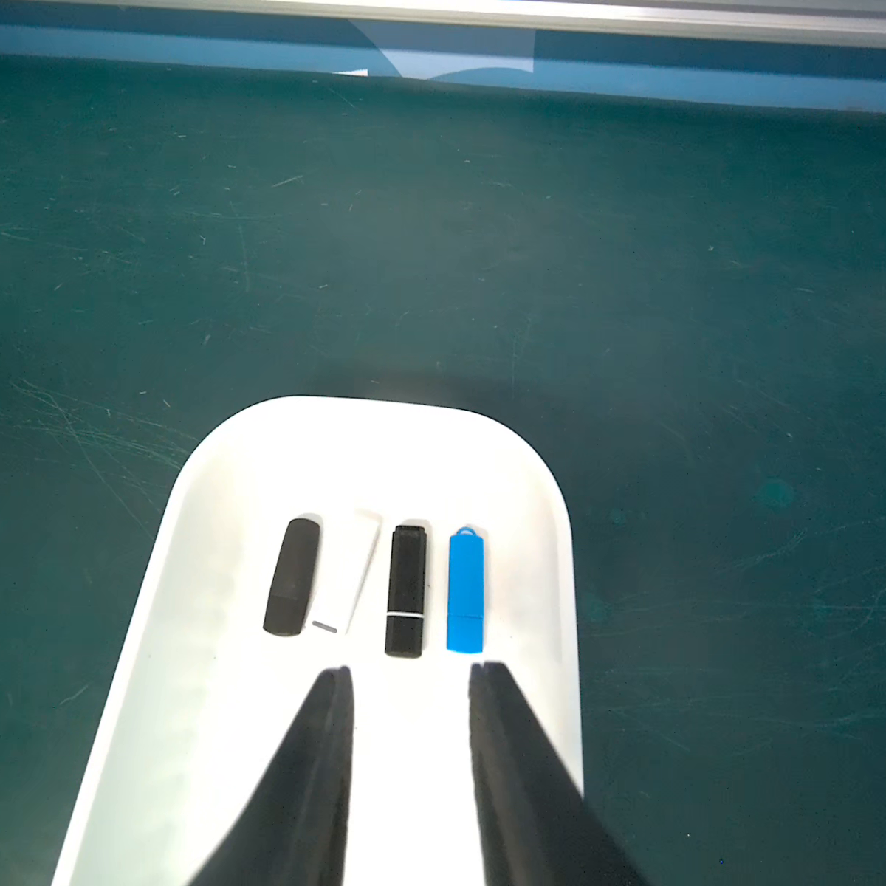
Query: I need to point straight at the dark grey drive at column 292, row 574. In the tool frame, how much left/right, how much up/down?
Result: Left by 5.5 centimeters; down by 8.7 centimeters.
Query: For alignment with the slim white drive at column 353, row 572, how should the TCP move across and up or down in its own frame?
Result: Left by 2.5 centimeters; down by 9.0 centimeters.
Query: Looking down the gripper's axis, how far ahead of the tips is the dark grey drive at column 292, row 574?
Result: 13.0 centimeters.
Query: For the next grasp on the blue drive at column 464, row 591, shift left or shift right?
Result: Right.
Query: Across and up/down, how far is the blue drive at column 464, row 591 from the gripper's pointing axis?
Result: Right by 3.2 centimeters; down by 9.3 centimeters.
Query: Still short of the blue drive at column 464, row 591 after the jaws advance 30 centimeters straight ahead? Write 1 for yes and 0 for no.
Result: 0
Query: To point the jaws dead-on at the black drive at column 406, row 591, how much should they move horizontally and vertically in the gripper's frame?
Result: Right by 0.2 centimeters; down by 9.2 centimeters.
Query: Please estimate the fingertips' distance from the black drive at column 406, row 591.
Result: 15.5 centimeters.
